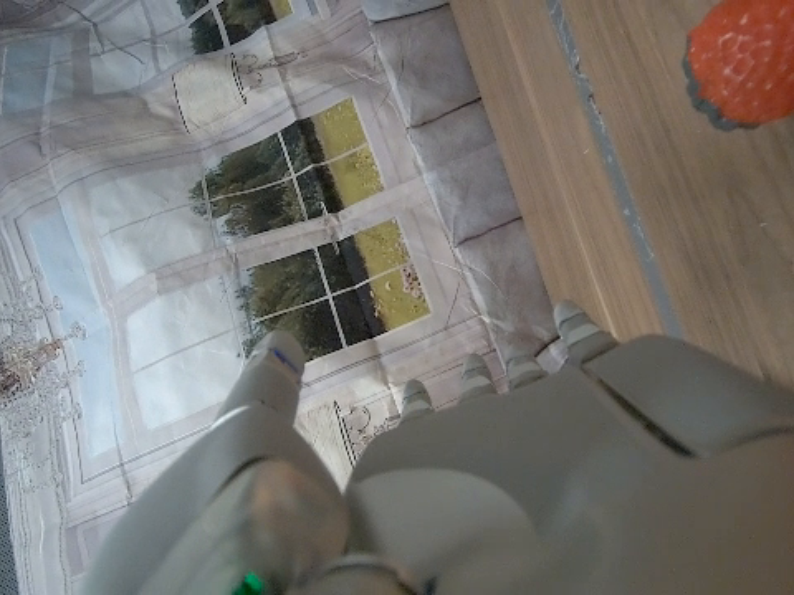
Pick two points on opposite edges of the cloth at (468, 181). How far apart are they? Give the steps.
True size ≈ 17.9 cm
Edges: (443, 115), (487, 230)
Size in the image = sqrt((487 - 443)^2 + (230 - 115)^2) = 123 px
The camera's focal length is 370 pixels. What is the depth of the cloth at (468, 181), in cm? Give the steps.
Depth = focal length * true size / size in the image = 370 * 17.9 / 123 = 53.8 cm
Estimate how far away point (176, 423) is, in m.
0.489
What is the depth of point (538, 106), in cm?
36.1
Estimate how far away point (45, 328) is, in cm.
56.6
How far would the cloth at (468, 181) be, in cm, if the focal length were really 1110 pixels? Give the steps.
Depth = focal length * true size / size in the image = 1110 * 17.9 / 123 = 161.5 cm
